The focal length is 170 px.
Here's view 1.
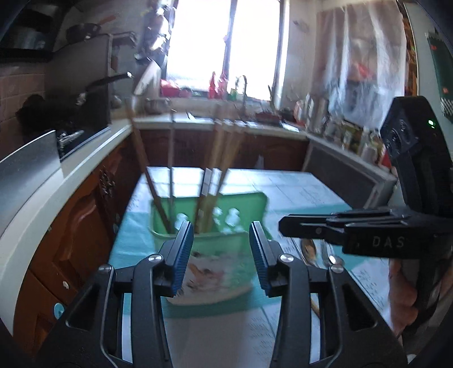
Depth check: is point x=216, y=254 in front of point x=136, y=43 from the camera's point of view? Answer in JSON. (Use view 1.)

{"value": true}

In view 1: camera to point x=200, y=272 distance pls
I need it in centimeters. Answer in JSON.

{"value_cm": 17.8}

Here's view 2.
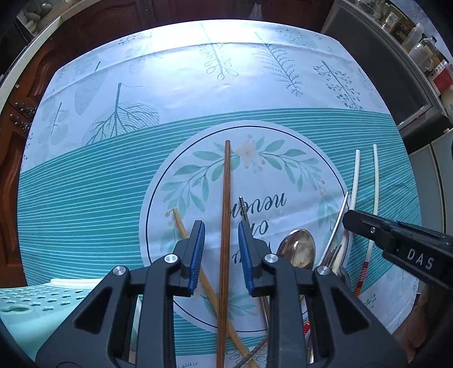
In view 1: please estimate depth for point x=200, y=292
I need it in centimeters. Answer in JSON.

{"value_cm": 19.6}

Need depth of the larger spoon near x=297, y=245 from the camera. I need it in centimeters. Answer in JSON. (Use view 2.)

{"value_cm": 15.1}

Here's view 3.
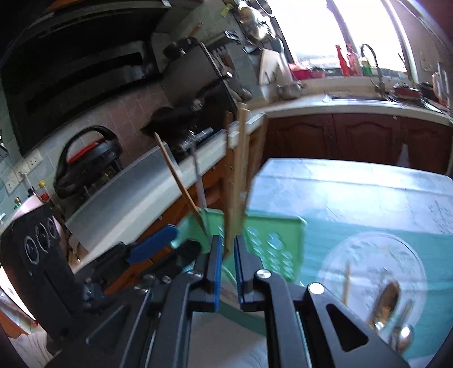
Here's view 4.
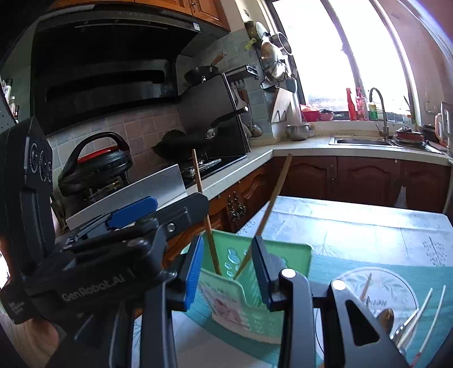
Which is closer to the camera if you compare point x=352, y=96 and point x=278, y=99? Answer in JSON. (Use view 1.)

{"value": "point x=352, y=96"}

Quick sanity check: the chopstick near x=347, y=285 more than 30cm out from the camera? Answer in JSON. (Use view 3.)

{"value": false}

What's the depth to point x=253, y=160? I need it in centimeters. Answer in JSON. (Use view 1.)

{"value_cm": 108.7}

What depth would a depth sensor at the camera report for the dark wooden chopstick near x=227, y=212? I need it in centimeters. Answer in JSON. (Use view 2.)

{"value_cm": 15.8}

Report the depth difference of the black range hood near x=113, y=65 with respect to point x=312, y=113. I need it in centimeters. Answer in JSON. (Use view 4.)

{"value_cm": -57.9}

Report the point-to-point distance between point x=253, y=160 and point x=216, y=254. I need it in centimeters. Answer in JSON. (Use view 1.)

{"value_cm": 96.0}

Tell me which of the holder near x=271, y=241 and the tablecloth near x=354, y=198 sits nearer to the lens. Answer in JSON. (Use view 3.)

{"value": "holder"}

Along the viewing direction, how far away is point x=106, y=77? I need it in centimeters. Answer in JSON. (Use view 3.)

{"value_cm": 61.7}

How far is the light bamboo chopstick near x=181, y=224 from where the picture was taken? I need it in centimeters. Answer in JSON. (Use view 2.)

{"value_cm": 15.3}

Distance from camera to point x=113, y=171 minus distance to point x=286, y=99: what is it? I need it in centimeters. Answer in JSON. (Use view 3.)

{"value_cm": -50.6}

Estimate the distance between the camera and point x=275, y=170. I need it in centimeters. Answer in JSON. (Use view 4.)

{"value_cm": 95.9}

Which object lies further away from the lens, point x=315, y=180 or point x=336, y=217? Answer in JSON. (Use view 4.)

{"value": "point x=315, y=180"}

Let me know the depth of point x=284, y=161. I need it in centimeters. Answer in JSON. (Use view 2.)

{"value_cm": 17.6}

